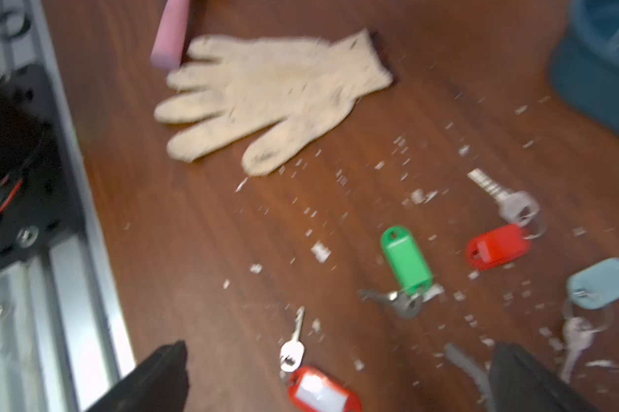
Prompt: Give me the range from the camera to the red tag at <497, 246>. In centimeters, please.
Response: Approximately 23.8 centimeters.

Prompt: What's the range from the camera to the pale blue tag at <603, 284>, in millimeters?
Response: Roughly 228 millimeters.

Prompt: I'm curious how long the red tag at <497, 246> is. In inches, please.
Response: It's 1.7 inches long.

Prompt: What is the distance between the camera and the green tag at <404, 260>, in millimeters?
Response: It's roughly 243 millimeters from the lens.

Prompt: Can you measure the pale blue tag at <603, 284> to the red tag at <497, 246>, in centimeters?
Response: Looks like 7.2 centimeters.

